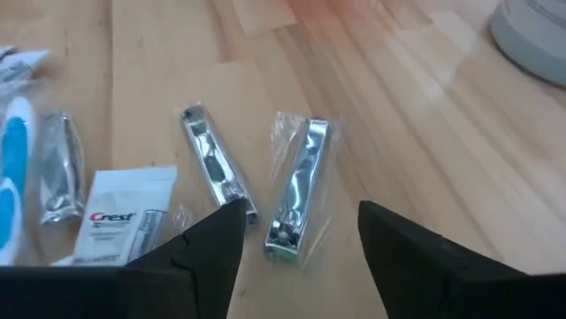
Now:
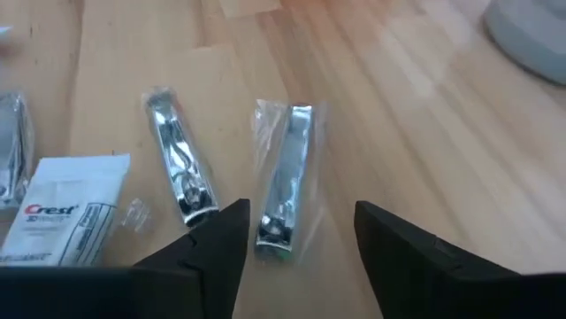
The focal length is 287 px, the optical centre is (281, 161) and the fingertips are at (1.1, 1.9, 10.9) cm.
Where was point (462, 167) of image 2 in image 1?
[475, 168]
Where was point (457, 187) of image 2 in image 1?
[471, 187]
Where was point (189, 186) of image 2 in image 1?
[230, 192]
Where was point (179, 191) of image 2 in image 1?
[221, 197]
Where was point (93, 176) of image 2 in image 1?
[145, 186]
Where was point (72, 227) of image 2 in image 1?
[133, 231]
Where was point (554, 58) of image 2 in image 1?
[553, 62]
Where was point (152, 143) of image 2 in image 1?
[189, 154]
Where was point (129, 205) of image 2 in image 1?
[175, 210]
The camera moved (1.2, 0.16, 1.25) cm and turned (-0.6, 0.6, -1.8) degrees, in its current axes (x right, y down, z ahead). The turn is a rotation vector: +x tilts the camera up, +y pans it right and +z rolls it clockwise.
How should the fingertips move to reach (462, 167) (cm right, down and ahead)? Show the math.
In image 1: (475, 168)
Lens distortion: small
Corrected for the turn = (475, 168) rotated by (0.6, -0.6, 1.8) degrees = (470, 171)
Shift in x = 470 − 462 = 8 px, too small to triangulate
Depth by eye ≈ 13.5 cm
Right of the camera = (x − centre x) × depth / focal length = (462 − 281) × 13.5 / 287 = 8.5 cm
Down from the camera = (y − centre y) × depth / focal length = (167 − 161) × 13.5 / 287 = 0.3 cm
Offset = (right, down, depth) − fingertips = (8.5, 0.3, 13.5) − (1.1, 1.9, 10.9) = (7.4, -1.6, 2.6) cm
Is that point where the fingertips would close? no
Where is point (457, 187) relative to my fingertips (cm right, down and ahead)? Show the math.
In image 1: (471, 187)
Lens distortion: small
Corrected for the turn = (471, 187) rotated by (0.6, -0.6, 1.8) degrees = (466, 190)
Shift in x = 466 − 457 = 9 px, too small to triangulate
Depth by eye ≈ 12.9 cm
Right of the camera = (x − centre x) × depth / focal length = (457 − 281) × 12.9 / 287 = 7.9 cm
Down from the camera = (y − centre y) × depth / focal length = (187 − 161) × 12.9 / 287 = 1.2 cm
Offset = (right, down, depth) − fingertips = (7.9, 1.2, 12.9) − (1.1, 1.9, 10.9) = (6.8, -0.7, 2.0) cm
Is that point where the fingertips would close? no
